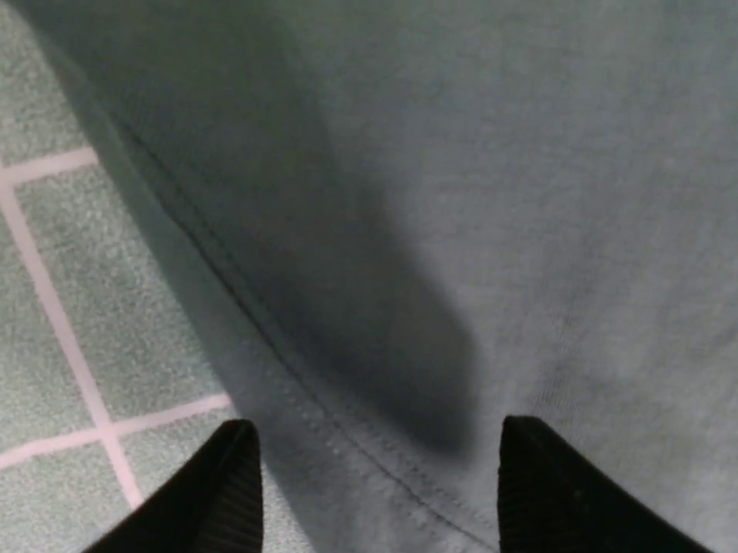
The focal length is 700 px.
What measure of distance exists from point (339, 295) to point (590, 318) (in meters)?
0.049

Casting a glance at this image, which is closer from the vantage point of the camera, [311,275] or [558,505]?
[558,505]

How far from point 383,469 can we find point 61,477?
0.060 metres

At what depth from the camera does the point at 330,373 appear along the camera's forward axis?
0.424 ft

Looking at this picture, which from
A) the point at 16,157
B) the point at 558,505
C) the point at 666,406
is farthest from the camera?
the point at 666,406

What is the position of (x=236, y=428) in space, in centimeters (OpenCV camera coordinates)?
(-2.1, 2.4, 10.9)

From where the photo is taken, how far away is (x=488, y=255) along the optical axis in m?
0.127

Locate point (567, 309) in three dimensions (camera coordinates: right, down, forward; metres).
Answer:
(0.038, 0.006, 0.133)

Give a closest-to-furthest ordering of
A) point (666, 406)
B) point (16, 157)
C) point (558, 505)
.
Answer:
point (558, 505), point (16, 157), point (666, 406)

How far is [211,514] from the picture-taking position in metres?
0.084

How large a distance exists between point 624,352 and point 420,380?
0.133ft

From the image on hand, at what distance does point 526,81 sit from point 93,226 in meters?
0.075

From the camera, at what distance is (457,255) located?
0.416 feet

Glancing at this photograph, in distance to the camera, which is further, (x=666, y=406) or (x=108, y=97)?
(x=666, y=406)

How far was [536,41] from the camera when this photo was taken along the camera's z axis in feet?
0.374

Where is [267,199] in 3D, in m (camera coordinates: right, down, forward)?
(-0.017, -0.013, 0.116)

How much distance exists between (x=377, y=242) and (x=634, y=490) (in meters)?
0.082

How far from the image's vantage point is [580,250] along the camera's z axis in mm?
129

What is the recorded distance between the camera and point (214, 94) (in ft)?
0.359

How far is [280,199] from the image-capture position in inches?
4.57

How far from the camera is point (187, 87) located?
0.356 feet

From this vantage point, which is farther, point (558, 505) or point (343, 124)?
point (343, 124)

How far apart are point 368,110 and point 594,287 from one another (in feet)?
0.179
